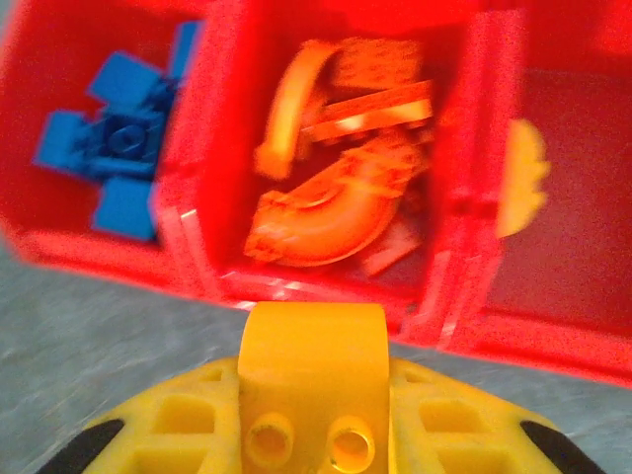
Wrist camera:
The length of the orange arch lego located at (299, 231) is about 9.5 cm.
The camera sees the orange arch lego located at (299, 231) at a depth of 19.4 cm.
